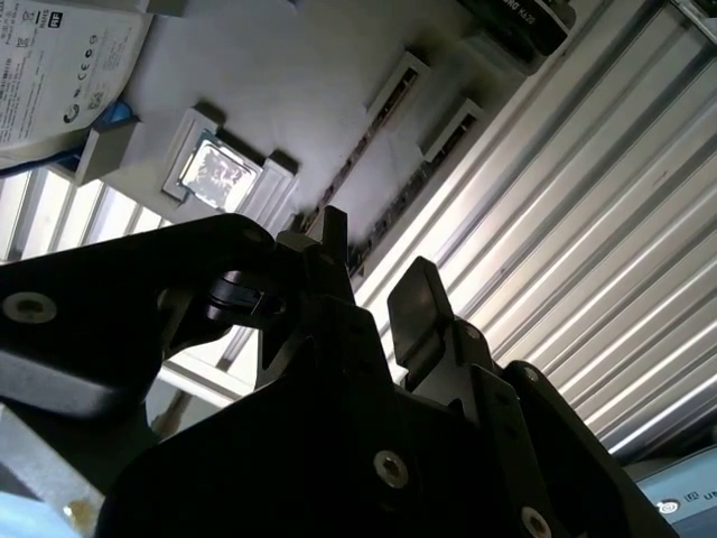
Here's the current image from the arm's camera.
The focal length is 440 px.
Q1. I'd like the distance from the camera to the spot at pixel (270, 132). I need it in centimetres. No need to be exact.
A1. 24 centimetres

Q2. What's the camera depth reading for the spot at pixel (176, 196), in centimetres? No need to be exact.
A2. 25 centimetres

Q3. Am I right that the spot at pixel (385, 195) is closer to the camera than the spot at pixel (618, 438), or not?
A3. yes

